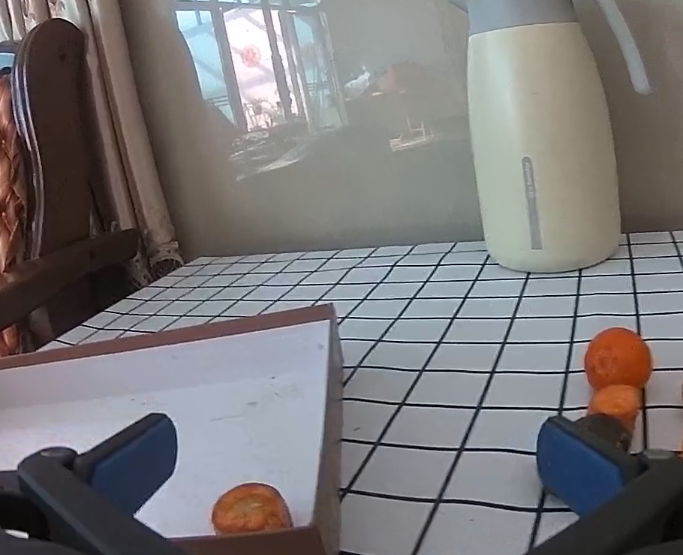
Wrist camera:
[INFO] closer: the spot at pixel (130,235) or the spot at pixel (447,402): the spot at pixel (447,402)
[INFO] the spot at pixel (288,532) depth from viewpoint: 7.0 in
[INFO] distance the spot at pixel (447,402) to the spot at pixel (103,176): 25.9 in
[INFO] measured depth of the spot at pixel (103,176): 30.5 in
[INFO] lens-to-spot at pixel (545,270) distance: 18.3 in
